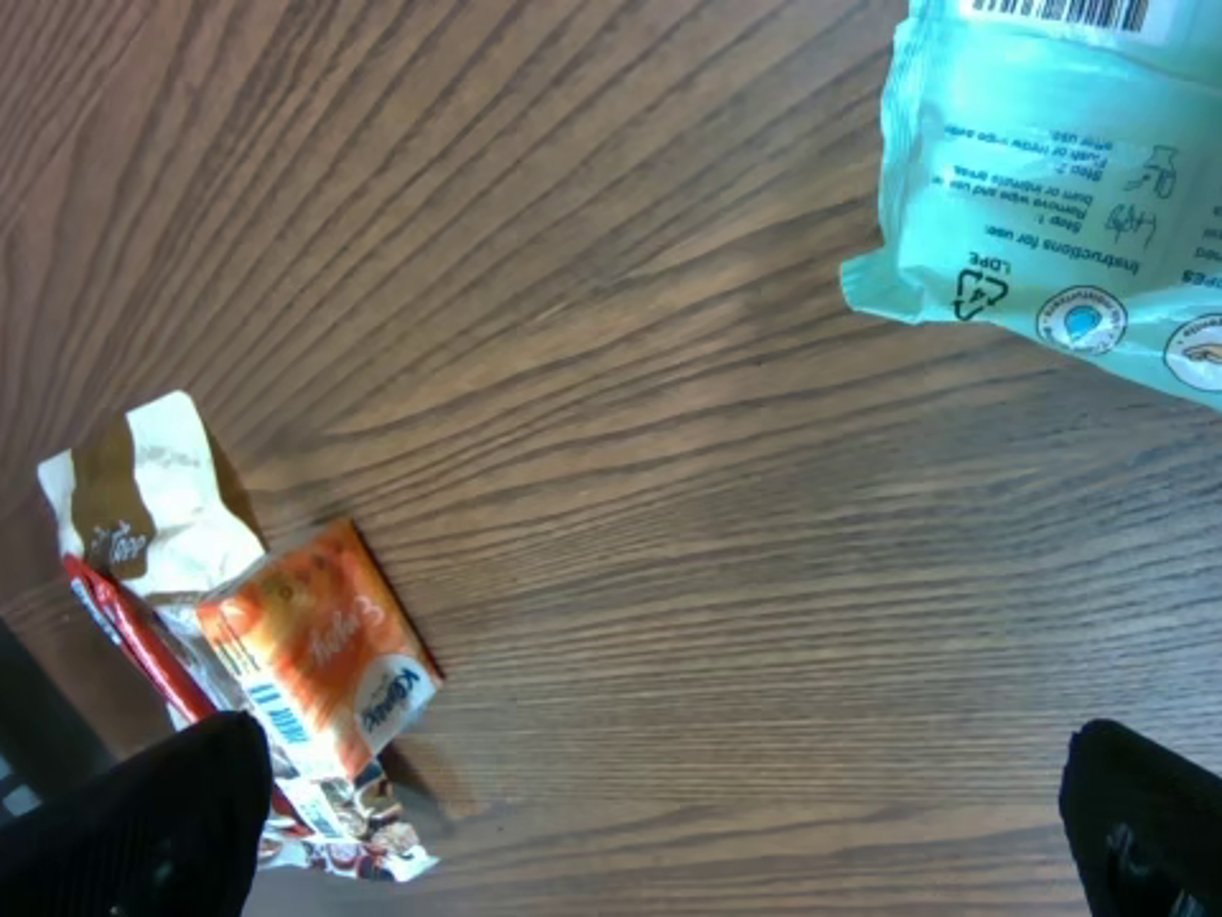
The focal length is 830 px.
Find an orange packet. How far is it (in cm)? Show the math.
Location: (304, 625)
Edges: (265, 559), (383, 743)
Apparent size = √((383 - 265)² + (743 - 559)²) = 219 px
Real size ≈ 7.5 cm
Depth = focal length · real size / apparent size = 830 · 7.5 / 219 = 28.4 cm
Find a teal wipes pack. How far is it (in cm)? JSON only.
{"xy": [1157, 205], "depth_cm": 11.9}
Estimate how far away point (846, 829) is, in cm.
24.5
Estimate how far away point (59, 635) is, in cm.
48.8
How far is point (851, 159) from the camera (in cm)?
15.7
